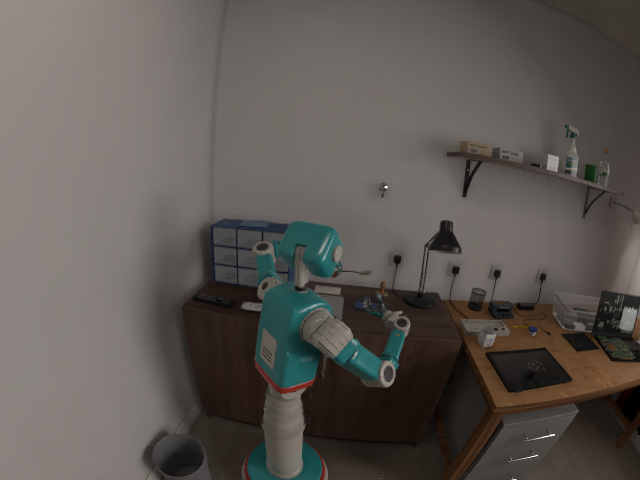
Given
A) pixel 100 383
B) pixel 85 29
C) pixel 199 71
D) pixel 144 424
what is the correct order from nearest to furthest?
pixel 85 29 → pixel 100 383 → pixel 144 424 → pixel 199 71

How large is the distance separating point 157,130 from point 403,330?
1.160m

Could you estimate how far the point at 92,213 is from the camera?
0.699m

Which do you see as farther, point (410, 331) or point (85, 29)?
point (410, 331)

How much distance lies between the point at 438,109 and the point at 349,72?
462mm

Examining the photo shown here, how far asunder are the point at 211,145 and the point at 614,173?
95.72 inches

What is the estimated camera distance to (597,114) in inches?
41.57

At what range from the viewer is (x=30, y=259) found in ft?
1.559

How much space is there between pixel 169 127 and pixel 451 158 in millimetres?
1287

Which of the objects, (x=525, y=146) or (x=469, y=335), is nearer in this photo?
(x=469, y=335)

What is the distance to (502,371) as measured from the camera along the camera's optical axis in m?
0.861

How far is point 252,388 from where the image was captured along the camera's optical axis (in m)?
1.241

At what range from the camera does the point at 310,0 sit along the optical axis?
114.0cm

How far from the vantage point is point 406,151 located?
4.292 feet

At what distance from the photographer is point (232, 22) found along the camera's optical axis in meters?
1.211

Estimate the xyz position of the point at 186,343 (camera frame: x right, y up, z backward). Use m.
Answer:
(-0.687, -0.533, -1.332)

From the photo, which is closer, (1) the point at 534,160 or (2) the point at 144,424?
(2) the point at 144,424

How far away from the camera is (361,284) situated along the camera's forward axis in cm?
152.1

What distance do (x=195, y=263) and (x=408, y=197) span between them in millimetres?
1119

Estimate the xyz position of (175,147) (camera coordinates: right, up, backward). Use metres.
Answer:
(-0.619, 0.396, -1.105)

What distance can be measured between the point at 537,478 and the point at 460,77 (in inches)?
85.82

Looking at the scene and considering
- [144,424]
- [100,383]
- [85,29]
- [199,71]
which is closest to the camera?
[85,29]

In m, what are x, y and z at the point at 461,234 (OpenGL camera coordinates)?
(0.726, 0.028, -1.380)
